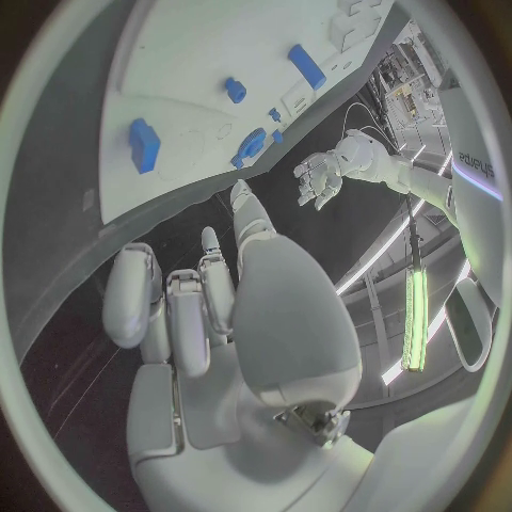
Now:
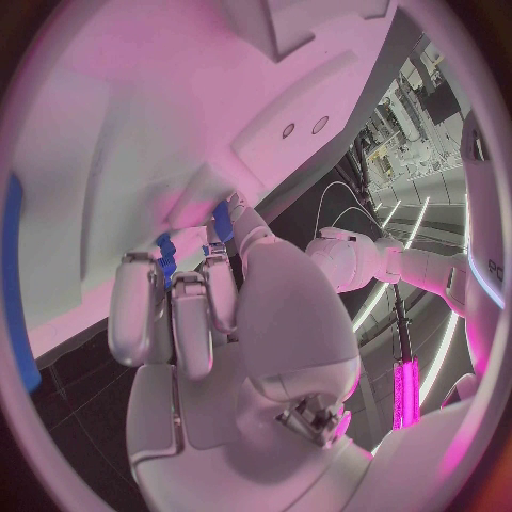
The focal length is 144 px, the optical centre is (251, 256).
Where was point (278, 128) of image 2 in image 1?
[331, 66]
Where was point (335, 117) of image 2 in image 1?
[355, 61]
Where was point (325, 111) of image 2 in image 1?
[350, 59]
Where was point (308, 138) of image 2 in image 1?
[341, 70]
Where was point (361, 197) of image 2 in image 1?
[380, 123]
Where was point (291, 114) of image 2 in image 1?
[336, 61]
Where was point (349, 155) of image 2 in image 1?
[369, 86]
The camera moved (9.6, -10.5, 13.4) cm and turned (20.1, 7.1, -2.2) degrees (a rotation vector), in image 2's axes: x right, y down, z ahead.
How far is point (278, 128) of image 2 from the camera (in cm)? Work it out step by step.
In image 1: (331, 66)
Lens distortion: too large to triangulate
Depth ≈ 8.8 cm
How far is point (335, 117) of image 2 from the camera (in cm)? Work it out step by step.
In image 1: (355, 61)
Lens distortion: too large to triangulate
Depth ≈ 11.8 cm
